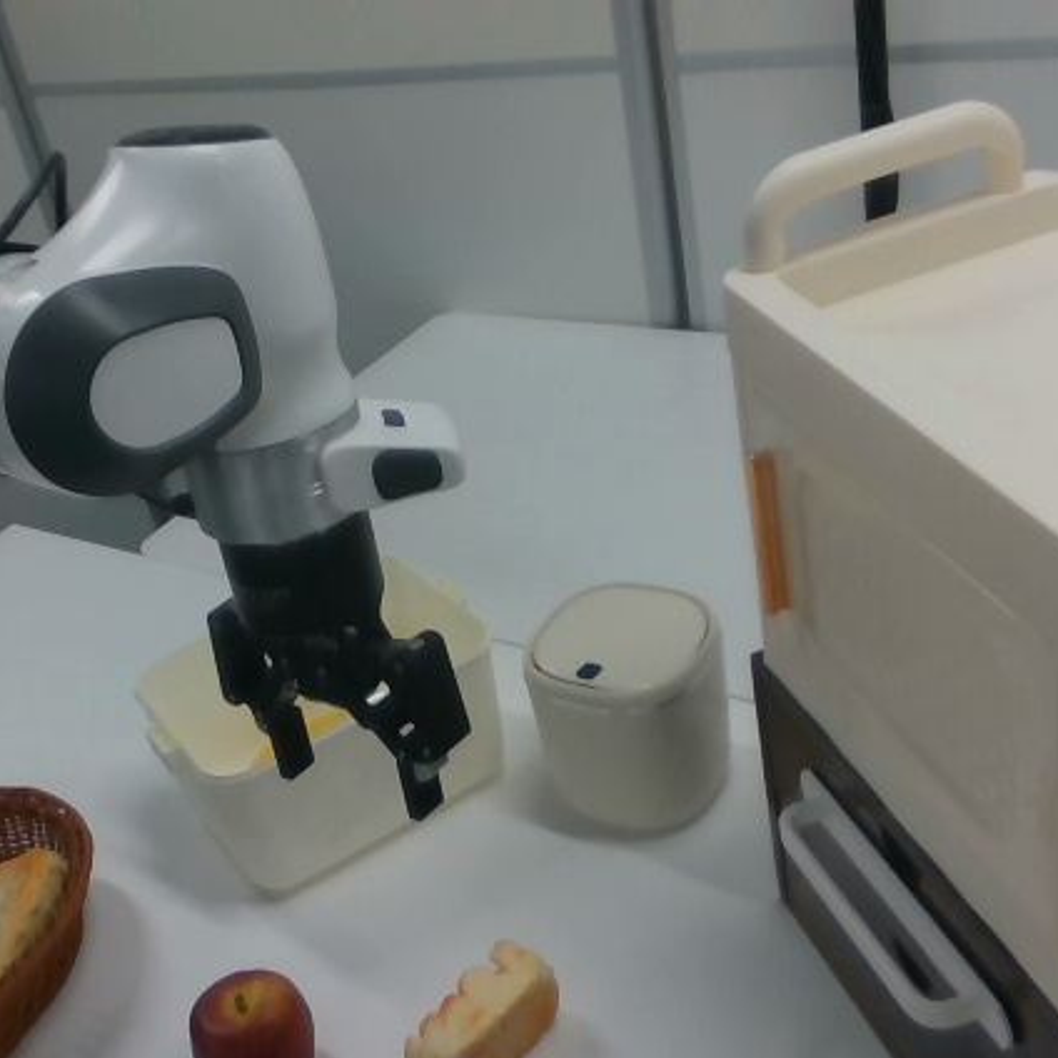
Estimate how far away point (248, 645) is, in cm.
79.9
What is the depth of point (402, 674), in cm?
71.7
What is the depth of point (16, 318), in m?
0.587
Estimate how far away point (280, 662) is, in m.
0.762
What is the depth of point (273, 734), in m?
0.813
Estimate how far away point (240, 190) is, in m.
0.625
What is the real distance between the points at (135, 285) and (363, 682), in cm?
23.5
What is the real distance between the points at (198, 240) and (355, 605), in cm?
19.2
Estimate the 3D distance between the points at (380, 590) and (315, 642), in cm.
4.3
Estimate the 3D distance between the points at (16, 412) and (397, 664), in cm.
22.1
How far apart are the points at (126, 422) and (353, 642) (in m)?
0.183
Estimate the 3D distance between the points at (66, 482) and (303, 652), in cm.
18.9
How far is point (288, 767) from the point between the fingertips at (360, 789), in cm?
4.5
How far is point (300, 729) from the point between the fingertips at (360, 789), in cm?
4.9
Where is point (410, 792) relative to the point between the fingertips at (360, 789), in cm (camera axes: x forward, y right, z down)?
-4.5, 2.6, -0.4
